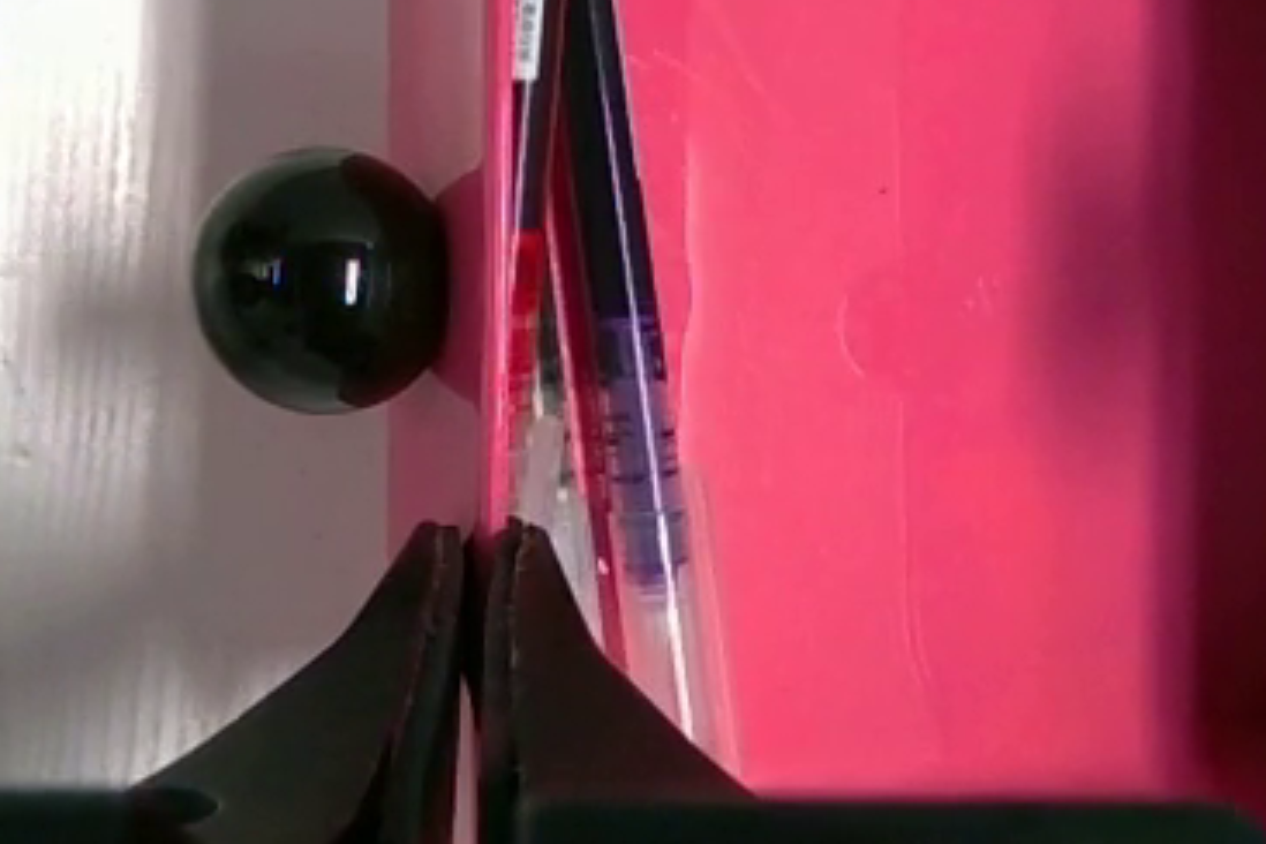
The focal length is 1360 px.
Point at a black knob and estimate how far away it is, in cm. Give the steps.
Position in the image: (319, 274)
Opposite edges: (319, 150), (319, 413)
Span in pixels = 413 - 150 = 263 px
True span ≈ 3.0 cm
Distance from the camera = focal length × true span / span in pixels = 1360 × 3.0 / 263 = 15.5 cm
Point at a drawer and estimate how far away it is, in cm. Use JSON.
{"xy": [994, 250], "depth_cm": 21.1}
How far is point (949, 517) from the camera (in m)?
0.21
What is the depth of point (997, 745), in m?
0.21
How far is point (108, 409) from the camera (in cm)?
22.4
